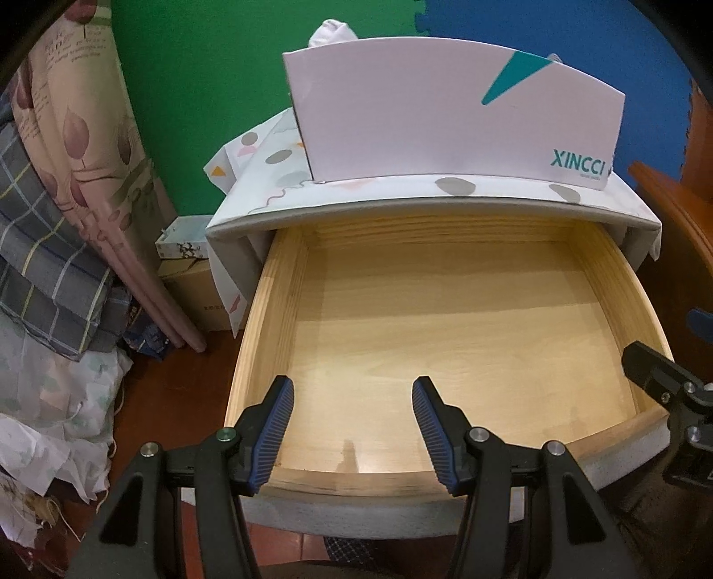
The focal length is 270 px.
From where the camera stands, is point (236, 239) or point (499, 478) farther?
point (236, 239)

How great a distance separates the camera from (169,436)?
1.749 ft

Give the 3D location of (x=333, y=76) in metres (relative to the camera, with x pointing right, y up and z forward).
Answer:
(-0.013, 0.156, 0.138)

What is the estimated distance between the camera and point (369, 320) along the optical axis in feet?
0.971

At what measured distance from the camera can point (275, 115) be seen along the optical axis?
1.476 ft

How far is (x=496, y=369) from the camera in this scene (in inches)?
9.40

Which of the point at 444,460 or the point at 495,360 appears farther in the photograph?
the point at 495,360

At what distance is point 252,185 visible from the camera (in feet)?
0.755

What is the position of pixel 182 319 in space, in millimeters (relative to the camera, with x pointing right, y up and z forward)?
(-400, -29, 554)

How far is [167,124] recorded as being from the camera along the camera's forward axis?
42.3cm

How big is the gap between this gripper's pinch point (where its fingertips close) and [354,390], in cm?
13.0

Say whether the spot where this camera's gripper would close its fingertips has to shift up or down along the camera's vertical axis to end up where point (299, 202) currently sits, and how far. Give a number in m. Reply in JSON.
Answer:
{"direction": "up", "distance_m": 0.113}

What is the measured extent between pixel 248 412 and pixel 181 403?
687 mm

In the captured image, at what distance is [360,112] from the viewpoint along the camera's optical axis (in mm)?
160

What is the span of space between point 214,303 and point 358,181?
53.7 centimetres

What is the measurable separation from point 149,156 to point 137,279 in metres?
0.336

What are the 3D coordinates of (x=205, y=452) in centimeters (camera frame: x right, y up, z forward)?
(-4.4, -4.3, 6.4)

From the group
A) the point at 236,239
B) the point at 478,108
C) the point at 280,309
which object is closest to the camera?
the point at 478,108

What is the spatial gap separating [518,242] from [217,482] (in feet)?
1.352

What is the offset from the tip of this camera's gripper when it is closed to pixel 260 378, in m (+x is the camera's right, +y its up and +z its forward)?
(-0.074, -0.023, 0.077)

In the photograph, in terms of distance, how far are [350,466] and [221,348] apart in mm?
586

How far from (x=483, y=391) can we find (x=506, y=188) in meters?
0.181

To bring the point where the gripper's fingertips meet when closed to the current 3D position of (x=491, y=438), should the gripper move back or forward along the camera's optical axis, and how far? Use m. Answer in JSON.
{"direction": "back", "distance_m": 0.060}

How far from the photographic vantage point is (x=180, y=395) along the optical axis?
0.604m

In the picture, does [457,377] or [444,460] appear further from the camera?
[457,377]

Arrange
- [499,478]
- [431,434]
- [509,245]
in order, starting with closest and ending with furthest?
[499,478] → [431,434] → [509,245]

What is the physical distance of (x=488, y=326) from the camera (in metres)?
0.266
